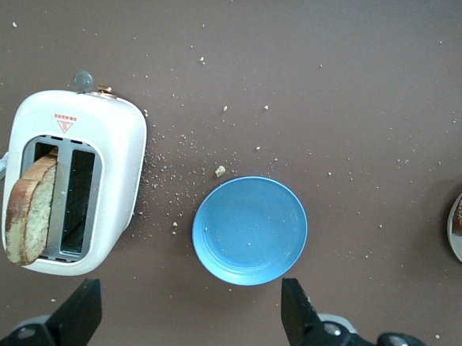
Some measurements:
Would the horizontal pixel coordinate of the centre be larger than that of the toaster? -> yes
If the camera had to face the toaster squarely, which way would it rotate, right or left? -> left
